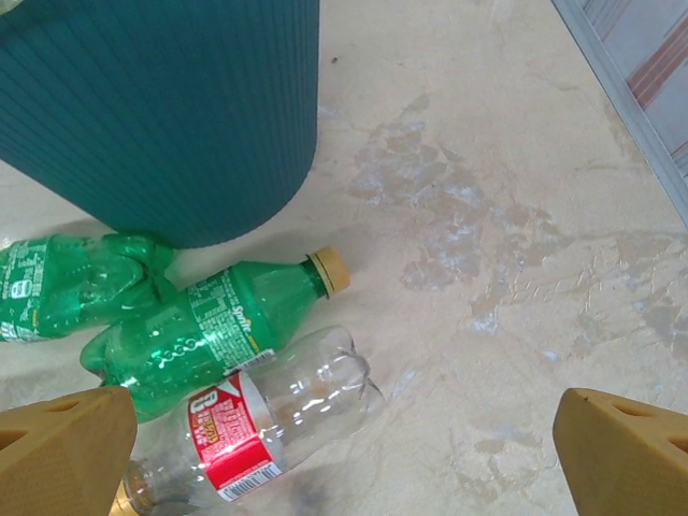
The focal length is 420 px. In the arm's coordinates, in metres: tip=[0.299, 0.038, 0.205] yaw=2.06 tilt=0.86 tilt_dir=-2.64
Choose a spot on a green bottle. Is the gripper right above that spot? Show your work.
Green bottle: at (242, 314)
Where the gripper would land: (348, 421)
Offset right in the picture ≈ -0.059 m
Offset up in the picture ≈ 0.055 m
Picture right, in the arm's axes = (cos(yaw), sin(yaw)) = (cos(2.06), sin(2.06)) = (-0.470, 0.883)
Picture up, in the arm's axes = (-sin(yaw), cos(yaw)) = (-0.883, -0.470)
Move = offset right × picture right + offset up × picture up = -0.059 × (-0.470, 0.883) + 0.055 × (-0.883, -0.470) = (-0.021, -0.078) m
Goal = tip + move = (0.299, 0.038) + (-0.021, -0.078) = (0.278, -0.040) m
Length of the move = √((-0.021)² + (-0.078)²) = 0.081 m
Lined up (within 0.02 m)? 0.081 ≥ 0.02, so no
